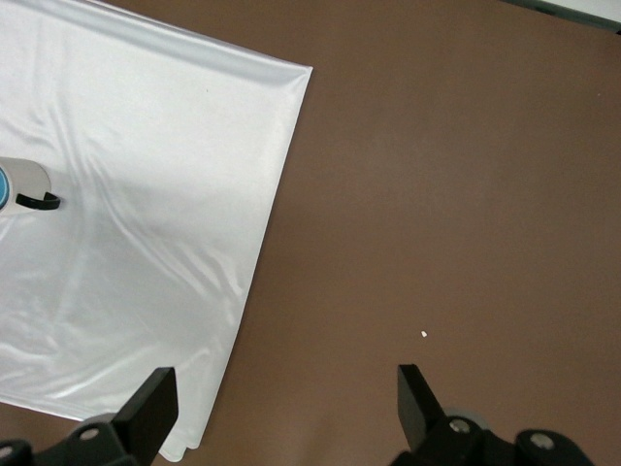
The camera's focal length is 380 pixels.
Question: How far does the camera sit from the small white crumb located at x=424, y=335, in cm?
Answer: 62.1 cm.

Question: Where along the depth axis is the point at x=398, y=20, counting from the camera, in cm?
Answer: 55.6 cm.

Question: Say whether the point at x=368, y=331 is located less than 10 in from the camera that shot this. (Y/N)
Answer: N.

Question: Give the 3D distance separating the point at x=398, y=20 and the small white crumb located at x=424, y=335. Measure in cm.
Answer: 49.4 cm.

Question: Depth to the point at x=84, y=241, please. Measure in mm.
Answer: 626 mm.

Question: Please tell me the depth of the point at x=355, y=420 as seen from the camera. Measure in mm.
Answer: 649 mm.

